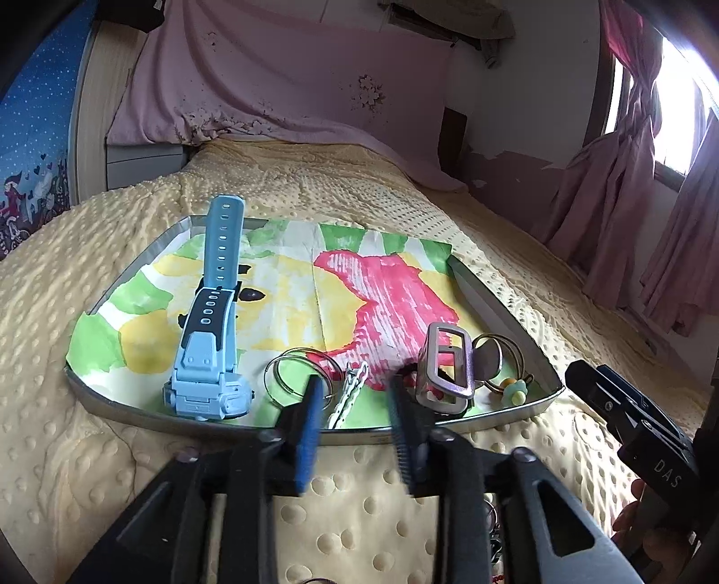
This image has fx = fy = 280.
I want to know how far the spot at (x=205, y=162) is from the spot at (x=415, y=351). Answer in millimetres. A rough figure will do.
847 mm.
Give the range difference of the spot at (x=415, y=365) relative to the spot at (x=461, y=422). Answer in millimetres. A rough figure will do.
65 mm.
If you measured straight from the spot at (x=368, y=429) to the spot at (x=185, y=435) with a ruler, what would you get? Answer in millimetres. A rough figure will do.
91 mm.
distance camera the spot at (x=232, y=177)
Answer in millimetres. A rough figure will do.
562 mm.
Could you estimate how far the spot at (x=368, y=429) is from the camera? Answer in millimetres. A rough figure will do.
119 mm.
